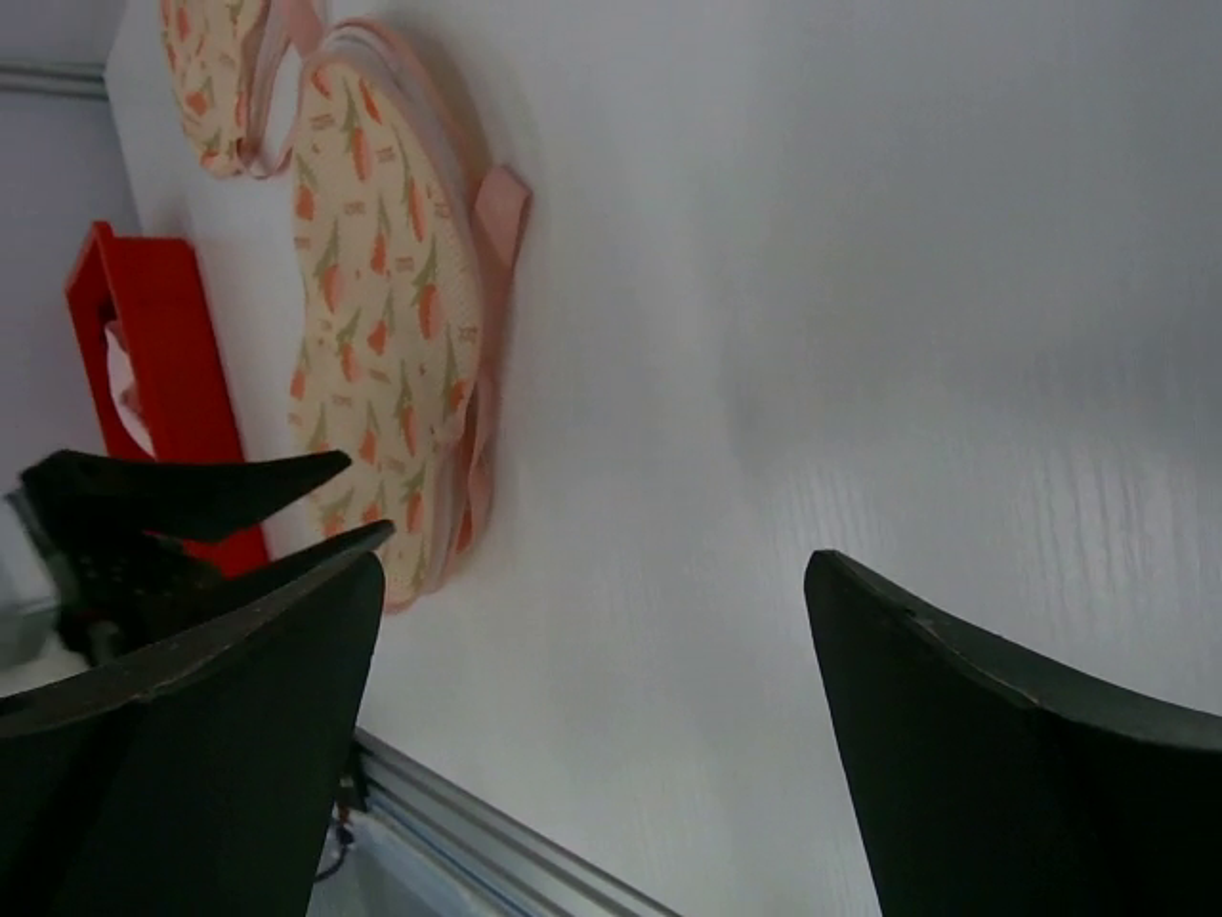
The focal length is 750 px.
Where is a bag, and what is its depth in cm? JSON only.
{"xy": [405, 237], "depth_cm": 37.2}
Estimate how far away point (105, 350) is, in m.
0.877
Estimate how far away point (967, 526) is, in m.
0.217
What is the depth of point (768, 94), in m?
0.232
